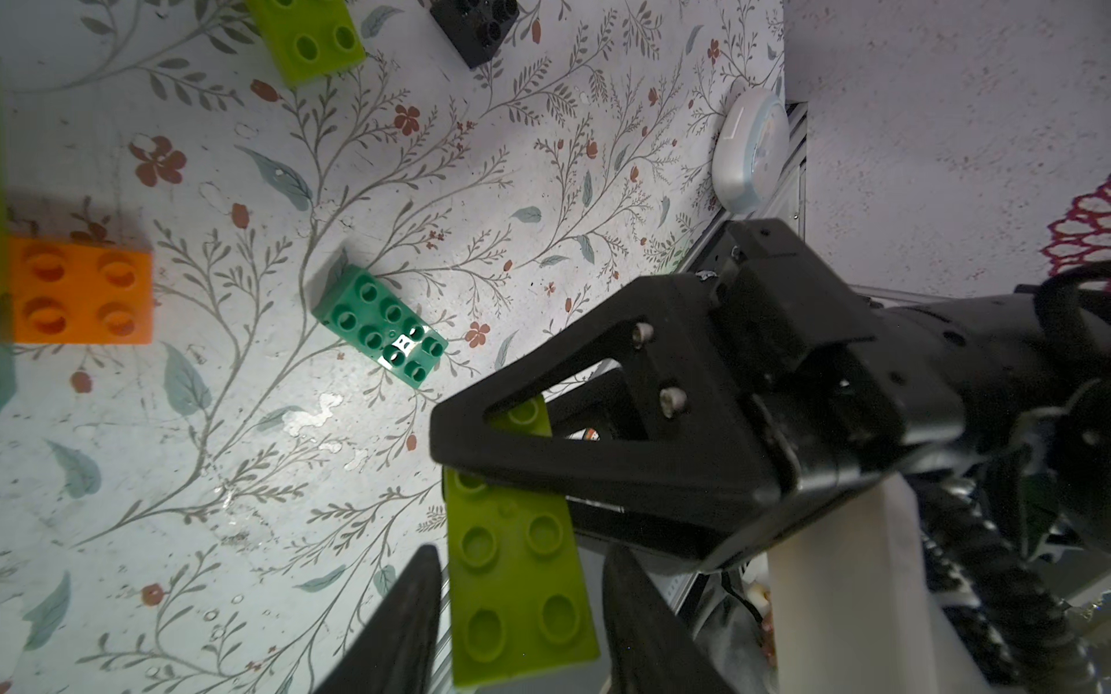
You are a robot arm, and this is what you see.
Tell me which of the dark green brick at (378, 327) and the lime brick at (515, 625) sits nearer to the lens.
the lime brick
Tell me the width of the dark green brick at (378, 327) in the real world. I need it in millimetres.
32 mm
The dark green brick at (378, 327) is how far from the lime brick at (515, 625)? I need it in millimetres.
153 mm
